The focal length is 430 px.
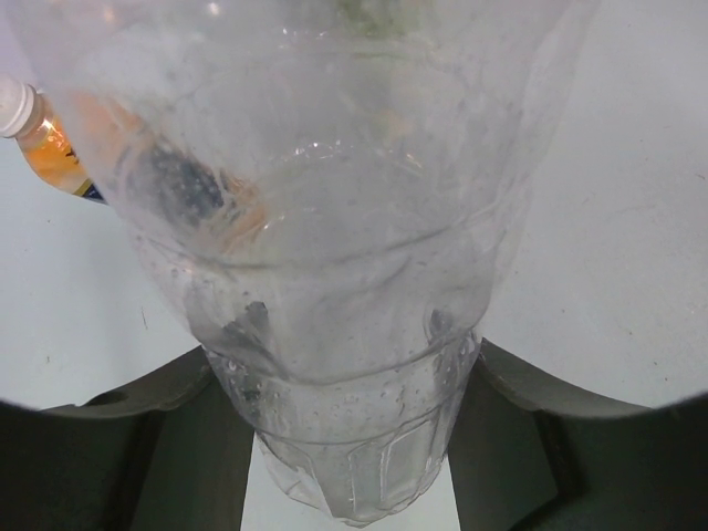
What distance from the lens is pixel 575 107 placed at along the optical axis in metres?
0.327

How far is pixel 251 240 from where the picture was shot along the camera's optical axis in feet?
0.969

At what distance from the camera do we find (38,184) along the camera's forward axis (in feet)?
1.792

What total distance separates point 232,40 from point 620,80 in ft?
0.943

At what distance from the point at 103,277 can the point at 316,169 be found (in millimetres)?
305

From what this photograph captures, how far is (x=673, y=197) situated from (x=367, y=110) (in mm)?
219

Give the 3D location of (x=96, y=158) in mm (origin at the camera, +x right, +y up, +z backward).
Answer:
(-181, 76, -296)

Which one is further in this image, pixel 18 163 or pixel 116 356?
pixel 18 163

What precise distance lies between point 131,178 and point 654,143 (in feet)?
1.208

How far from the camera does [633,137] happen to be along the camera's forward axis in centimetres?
30.8

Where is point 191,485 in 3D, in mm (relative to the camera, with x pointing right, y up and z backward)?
(-32, -41, -81)

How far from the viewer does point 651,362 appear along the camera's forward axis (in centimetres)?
27.7

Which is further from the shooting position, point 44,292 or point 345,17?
point 44,292

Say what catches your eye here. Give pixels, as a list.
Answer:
- clear plastic bottle (332, 243)

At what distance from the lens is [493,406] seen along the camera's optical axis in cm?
8.6

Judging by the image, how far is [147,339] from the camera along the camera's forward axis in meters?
0.429

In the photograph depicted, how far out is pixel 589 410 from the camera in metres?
0.066

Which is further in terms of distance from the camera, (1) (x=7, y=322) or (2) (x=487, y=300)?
(1) (x=7, y=322)
